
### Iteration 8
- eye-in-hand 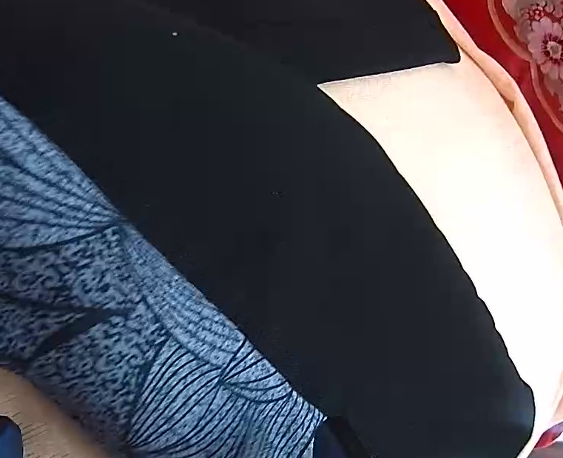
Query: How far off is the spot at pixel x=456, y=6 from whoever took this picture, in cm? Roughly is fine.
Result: 36 cm
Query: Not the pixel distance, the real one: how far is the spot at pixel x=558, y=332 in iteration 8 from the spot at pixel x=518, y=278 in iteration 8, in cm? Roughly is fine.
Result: 9 cm

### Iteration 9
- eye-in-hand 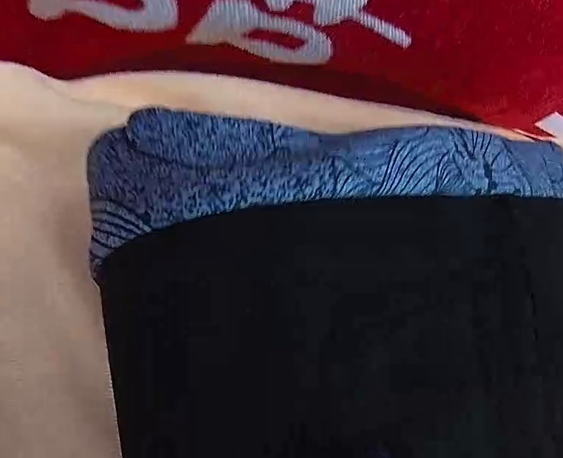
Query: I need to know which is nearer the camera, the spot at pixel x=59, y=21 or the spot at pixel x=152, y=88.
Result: the spot at pixel x=59, y=21
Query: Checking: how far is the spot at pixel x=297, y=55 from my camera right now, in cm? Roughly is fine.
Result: 23 cm
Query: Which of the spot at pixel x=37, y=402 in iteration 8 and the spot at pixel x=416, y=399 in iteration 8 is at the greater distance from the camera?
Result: the spot at pixel x=416, y=399 in iteration 8
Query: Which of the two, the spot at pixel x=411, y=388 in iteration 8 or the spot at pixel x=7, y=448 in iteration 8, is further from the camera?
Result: the spot at pixel x=411, y=388 in iteration 8
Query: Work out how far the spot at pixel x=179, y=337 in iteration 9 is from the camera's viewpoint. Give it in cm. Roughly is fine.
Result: 11 cm
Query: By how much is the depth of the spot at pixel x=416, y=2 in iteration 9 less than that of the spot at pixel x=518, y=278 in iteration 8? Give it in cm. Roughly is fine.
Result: 8 cm
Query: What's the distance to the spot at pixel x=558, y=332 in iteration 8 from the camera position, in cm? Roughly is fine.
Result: 33 cm
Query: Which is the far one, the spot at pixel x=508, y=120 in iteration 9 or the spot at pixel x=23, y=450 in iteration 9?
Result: the spot at pixel x=508, y=120 in iteration 9
